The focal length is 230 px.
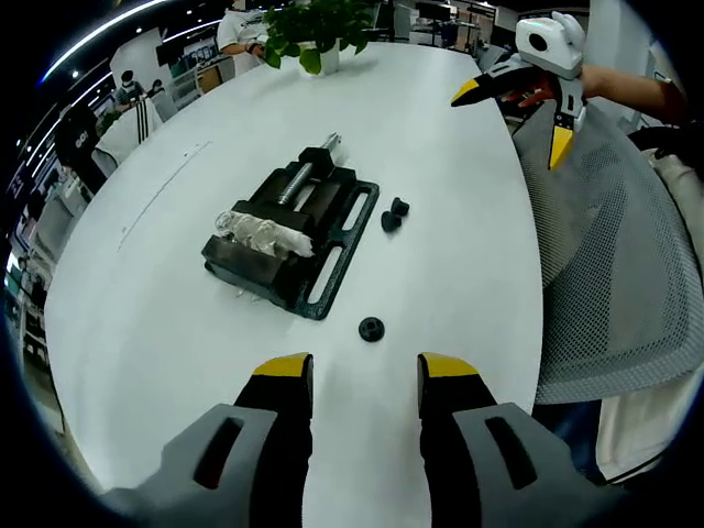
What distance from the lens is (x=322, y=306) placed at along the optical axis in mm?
168

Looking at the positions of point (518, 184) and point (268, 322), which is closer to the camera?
point (268, 322)

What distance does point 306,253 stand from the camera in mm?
166

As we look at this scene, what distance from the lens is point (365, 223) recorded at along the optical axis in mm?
214

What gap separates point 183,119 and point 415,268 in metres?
0.922

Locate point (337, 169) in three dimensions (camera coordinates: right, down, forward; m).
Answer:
(-0.025, -0.089, 0.228)

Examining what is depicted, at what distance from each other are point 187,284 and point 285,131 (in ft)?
0.939

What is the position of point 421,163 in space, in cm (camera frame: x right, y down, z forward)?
(7.6, -11.7, 26.8)

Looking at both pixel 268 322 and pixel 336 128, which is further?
pixel 336 128

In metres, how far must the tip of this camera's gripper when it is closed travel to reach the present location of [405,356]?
0.047

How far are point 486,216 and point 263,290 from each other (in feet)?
0.733

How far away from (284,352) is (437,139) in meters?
0.335

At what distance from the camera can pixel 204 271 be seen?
0.644ft

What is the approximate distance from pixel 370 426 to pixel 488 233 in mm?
200

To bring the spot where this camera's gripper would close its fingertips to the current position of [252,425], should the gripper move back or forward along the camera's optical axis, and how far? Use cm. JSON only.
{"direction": "back", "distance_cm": 6.2}

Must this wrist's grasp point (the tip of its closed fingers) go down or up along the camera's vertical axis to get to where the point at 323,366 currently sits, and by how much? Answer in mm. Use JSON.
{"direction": "down", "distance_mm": 20}

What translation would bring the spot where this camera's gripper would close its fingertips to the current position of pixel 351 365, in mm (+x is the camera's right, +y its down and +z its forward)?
(-10, 18, 34)

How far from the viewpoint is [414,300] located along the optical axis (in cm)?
17.4

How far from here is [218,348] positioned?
15.6 centimetres

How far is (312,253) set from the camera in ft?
0.559

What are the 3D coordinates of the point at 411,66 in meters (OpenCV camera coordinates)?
(0.188, -0.698, 0.627)

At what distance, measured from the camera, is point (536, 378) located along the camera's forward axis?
0.128 meters

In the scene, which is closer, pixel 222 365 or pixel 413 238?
pixel 222 365

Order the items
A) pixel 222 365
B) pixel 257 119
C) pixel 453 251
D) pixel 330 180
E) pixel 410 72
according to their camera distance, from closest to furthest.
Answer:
pixel 222 365, pixel 453 251, pixel 330 180, pixel 257 119, pixel 410 72

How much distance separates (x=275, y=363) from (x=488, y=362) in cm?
14.7

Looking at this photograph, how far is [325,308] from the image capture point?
16.8 centimetres

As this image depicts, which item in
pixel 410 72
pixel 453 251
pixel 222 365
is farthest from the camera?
pixel 410 72
